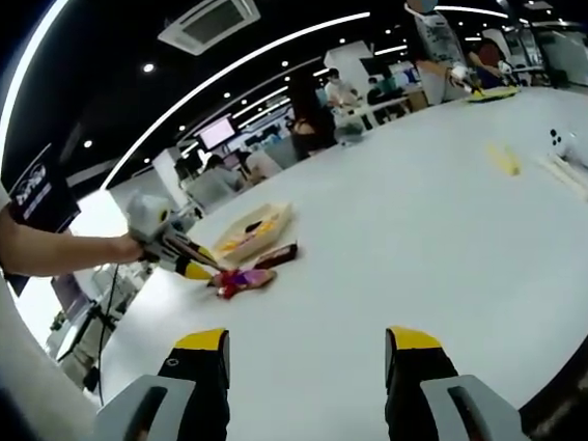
- What's the distance between the spot at pixel (230, 281) and the spot at pixel (160, 304)? (in centimetres) Answer in JSON.
- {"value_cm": 30.0}
- Which of the spot at pixel (244, 398) and the spot at pixel (242, 91) is at the front, depth-wise? Answer in JSON.
- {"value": "spot at pixel (244, 398)"}
- The spot at pixel (193, 130) and the spot at pixel (229, 254): distance? (in centimetres) Answer in JSON.
- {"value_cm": 560.4}
- The spot at pixel (229, 254) vs the spot at pixel (230, 281): is the first one nearer the camera? Answer in JSON.
- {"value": false}
- The spot at pixel (244, 398) is how far from the spot at pixel (242, 91)? (in centimetres) Answer in JSON.
- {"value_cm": 579.5}
- Which of the spot at pixel (160, 304) and the spot at pixel (193, 130) is the camera farther from? Answer in JSON.
- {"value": "spot at pixel (193, 130)"}
- Please tell me the depth of the spot at pixel (147, 168) as seen from the camera. (in centimetres) Answer in JSON.
- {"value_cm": 475.6}
